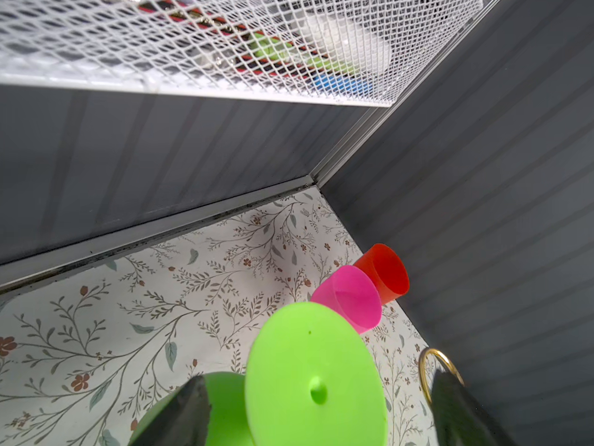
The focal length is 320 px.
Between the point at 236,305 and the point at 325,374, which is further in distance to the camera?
the point at 236,305

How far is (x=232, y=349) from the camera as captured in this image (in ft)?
1.505

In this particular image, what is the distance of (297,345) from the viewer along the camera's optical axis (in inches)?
5.70

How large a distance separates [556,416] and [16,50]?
963 mm

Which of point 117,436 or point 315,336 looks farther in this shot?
point 117,436

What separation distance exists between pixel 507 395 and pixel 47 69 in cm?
93.3

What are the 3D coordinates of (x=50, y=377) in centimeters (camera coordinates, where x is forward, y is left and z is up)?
(33.9, 24.2, -14.2)

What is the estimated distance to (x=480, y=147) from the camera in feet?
2.038

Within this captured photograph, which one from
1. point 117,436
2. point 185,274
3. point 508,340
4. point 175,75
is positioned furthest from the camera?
point 508,340

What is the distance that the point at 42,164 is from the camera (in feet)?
0.978

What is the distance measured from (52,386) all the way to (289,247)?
1.263ft

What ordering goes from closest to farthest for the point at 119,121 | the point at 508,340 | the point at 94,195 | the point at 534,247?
the point at 119,121 → the point at 94,195 → the point at 534,247 → the point at 508,340

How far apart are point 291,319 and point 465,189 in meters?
0.636

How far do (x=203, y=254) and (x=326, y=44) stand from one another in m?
0.369

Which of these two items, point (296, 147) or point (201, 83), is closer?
point (201, 83)

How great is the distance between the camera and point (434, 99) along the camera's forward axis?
2.138 ft

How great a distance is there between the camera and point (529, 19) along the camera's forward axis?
0.527m

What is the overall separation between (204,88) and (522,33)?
664 mm

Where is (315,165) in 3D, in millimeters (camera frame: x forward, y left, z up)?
(825, -52, 141)

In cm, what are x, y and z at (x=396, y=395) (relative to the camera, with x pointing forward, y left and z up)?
(59.2, -18.8, -30.1)

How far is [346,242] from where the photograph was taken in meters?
0.754

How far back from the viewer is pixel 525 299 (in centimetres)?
64.0

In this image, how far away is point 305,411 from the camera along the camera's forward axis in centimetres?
13.1
